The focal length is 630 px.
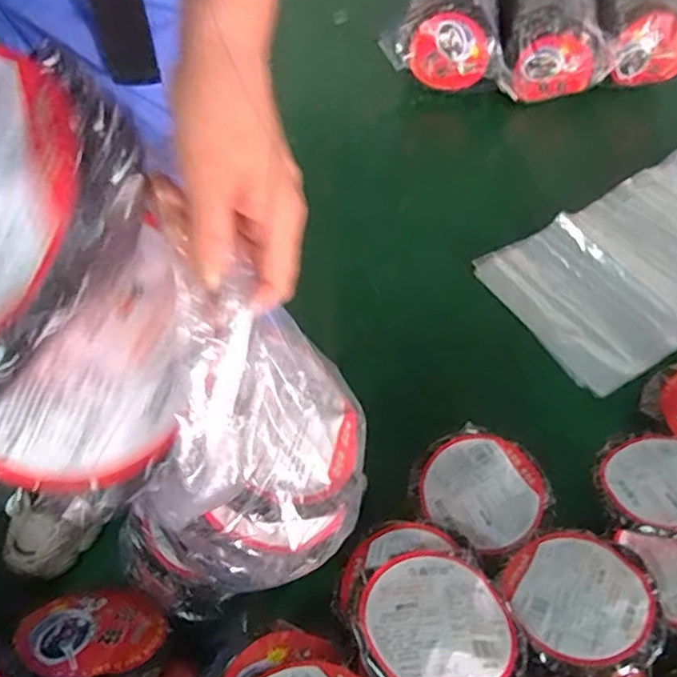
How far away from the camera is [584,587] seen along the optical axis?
0.635m

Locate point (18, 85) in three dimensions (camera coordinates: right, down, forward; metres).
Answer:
(-0.140, -0.109, 0.297)

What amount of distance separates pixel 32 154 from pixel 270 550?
0.958ft

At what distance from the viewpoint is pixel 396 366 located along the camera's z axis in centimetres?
96.0

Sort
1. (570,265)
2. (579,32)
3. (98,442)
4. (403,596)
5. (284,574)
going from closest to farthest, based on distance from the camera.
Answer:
(98,442), (284,574), (403,596), (570,265), (579,32)

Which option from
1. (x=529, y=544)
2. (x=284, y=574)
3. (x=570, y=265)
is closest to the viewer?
(x=284, y=574)

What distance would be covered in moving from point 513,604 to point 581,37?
1018 mm

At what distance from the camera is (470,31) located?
1.213m

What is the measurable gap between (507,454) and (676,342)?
0.364 m

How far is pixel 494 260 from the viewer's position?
1.050 meters

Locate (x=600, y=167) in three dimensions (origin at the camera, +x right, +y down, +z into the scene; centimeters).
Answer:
(52.2, -33.3, 127.1)

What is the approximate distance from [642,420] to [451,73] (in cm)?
76.9

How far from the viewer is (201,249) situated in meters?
0.285

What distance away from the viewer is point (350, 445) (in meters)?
0.484

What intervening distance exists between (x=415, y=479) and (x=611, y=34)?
94.0cm

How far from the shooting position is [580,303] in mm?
992

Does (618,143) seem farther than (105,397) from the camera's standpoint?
Yes

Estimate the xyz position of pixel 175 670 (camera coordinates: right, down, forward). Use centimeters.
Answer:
(-17.3, 35.4, 63.3)

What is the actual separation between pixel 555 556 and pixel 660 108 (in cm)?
100.9

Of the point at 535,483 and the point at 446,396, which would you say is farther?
the point at 446,396

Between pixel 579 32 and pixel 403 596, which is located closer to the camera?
pixel 403 596

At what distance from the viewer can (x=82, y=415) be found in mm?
312

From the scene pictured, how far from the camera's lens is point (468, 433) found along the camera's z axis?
0.803m
